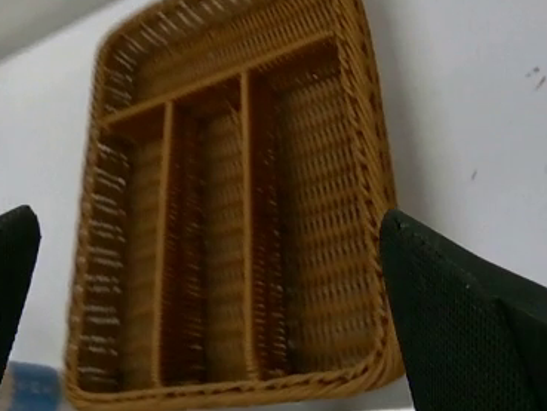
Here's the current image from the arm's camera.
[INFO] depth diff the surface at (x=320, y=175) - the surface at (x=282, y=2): -8.1cm
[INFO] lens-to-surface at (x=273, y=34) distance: 56.0cm
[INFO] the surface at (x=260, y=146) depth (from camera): 48.3cm
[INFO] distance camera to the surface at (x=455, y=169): 43.6cm
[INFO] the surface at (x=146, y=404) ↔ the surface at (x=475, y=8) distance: 39.9cm
